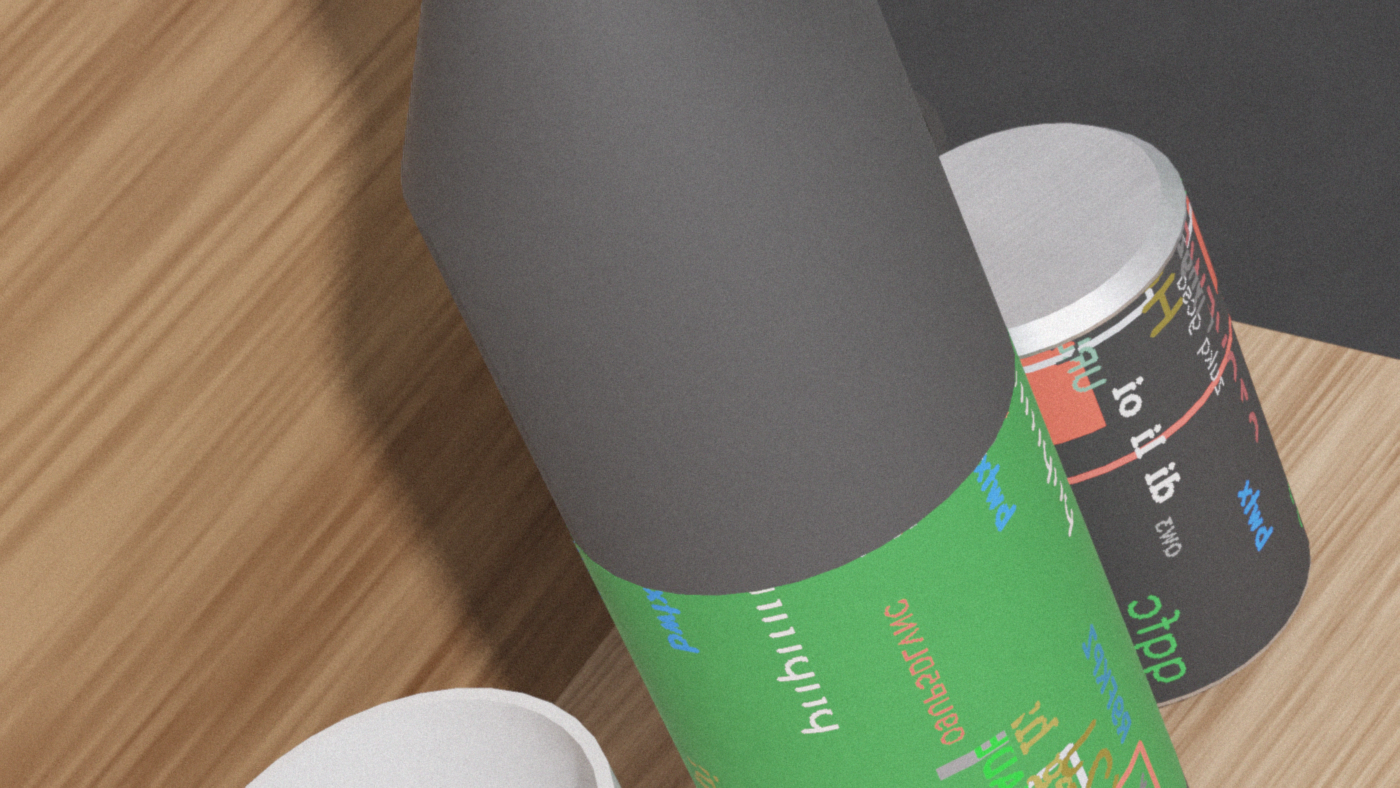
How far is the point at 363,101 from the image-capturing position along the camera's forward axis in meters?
0.911

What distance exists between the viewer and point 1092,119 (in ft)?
8.731

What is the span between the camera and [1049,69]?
106.94 inches

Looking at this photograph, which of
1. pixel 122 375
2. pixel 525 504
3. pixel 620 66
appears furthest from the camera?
pixel 525 504

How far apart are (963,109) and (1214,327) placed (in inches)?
72.55

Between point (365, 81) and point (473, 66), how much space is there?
20.6 centimetres

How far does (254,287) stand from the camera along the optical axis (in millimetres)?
894

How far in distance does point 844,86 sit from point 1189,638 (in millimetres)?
232

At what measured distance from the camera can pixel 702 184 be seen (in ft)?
2.302

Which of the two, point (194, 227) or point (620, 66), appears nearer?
point (620, 66)

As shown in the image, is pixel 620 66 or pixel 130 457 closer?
pixel 620 66

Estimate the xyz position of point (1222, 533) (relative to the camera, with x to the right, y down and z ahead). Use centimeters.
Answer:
(10.9, 2.9, 89.6)

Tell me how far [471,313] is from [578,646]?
0.268 m

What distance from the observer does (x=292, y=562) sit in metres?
0.915

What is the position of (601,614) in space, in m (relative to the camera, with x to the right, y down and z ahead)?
(-0.023, 0.051, 0.999)

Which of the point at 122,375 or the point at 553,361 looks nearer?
the point at 553,361

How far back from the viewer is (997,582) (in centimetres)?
76.8

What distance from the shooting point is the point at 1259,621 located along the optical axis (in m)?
0.913

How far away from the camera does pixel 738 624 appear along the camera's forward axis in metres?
0.758

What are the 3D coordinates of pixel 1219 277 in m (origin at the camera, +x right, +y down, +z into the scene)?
(0.303, -0.068, 2.504)

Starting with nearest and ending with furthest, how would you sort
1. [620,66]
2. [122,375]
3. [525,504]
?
[620,66] < [122,375] < [525,504]

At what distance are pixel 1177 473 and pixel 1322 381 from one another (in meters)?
0.111

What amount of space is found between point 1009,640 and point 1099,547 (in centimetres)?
11.7
